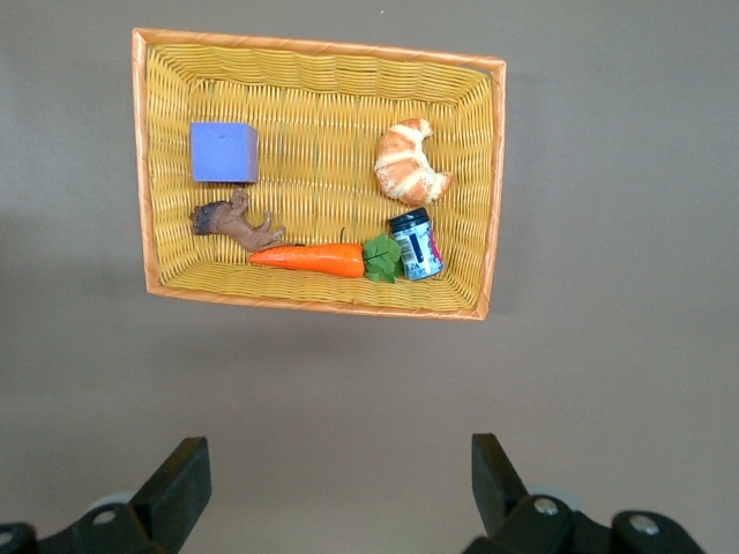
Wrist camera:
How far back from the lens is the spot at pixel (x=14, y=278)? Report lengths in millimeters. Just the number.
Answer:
568
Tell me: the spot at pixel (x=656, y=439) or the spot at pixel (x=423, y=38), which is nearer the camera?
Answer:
spot at pixel (x=423, y=38)
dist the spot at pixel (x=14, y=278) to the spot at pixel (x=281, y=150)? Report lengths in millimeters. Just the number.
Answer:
383
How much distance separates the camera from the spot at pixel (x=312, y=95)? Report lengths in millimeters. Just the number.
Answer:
530
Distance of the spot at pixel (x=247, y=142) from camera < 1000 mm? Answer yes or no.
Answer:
yes
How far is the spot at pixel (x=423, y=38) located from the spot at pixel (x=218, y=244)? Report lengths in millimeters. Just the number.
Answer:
348
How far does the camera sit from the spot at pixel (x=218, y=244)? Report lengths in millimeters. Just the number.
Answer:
554
